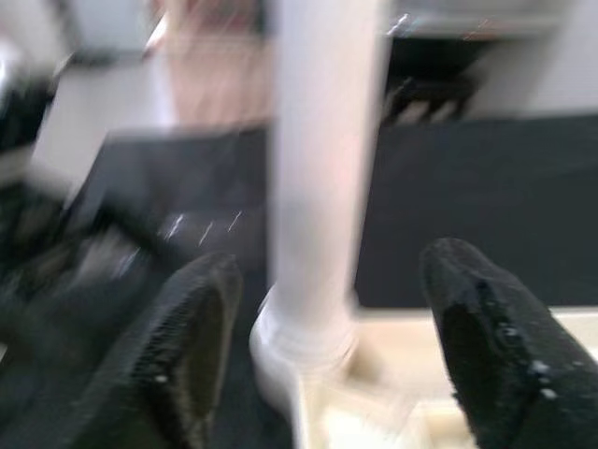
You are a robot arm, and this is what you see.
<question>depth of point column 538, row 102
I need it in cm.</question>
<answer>83.5</answer>
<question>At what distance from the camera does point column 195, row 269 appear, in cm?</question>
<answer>8.6</answer>
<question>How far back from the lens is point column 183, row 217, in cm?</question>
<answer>36.7</answer>
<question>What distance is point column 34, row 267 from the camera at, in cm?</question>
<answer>18.7</answer>
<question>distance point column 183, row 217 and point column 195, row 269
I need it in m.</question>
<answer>0.296</answer>
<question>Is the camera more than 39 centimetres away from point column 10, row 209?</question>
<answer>no</answer>
